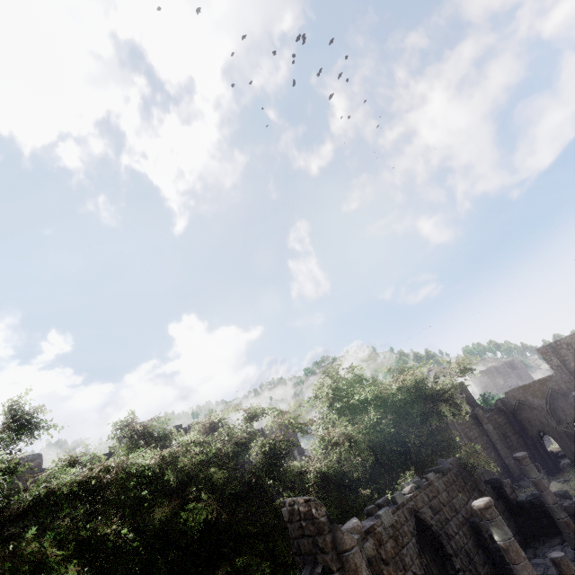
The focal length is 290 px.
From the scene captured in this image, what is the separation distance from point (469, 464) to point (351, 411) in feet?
20.3

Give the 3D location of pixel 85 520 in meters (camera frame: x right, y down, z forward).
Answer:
(-5.46, 6.31, 7.78)

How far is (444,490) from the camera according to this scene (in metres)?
12.3

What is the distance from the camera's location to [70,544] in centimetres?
711

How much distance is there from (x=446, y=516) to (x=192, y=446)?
10.3 meters

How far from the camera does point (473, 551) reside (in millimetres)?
11125

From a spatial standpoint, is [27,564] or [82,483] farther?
[82,483]

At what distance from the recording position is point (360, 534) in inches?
324

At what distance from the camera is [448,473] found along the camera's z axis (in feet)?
43.7

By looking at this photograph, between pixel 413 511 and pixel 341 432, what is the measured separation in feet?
15.3

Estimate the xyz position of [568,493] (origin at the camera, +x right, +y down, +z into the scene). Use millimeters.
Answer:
(14099, 10354, 14438)

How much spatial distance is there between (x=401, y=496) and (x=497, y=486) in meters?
9.67

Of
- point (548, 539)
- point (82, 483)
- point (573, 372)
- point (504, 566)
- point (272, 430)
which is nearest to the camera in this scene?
point (82, 483)

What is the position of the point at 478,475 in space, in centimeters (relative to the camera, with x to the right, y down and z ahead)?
(991, 977, 1492)

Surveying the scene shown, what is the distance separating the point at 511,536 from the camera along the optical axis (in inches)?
332

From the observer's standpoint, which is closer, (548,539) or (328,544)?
(328,544)

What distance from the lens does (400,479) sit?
15.2 m

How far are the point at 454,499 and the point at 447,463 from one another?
1769mm

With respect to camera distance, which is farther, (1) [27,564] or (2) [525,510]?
(2) [525,510]

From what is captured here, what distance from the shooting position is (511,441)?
3731cm

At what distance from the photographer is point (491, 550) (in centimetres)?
1141

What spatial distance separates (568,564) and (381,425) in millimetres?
7540

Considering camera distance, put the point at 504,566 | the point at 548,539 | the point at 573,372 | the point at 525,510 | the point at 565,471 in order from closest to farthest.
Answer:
the point at 504,566
the point at 548,539
the point at 525,510
the point at 565,471
the point at 573,372
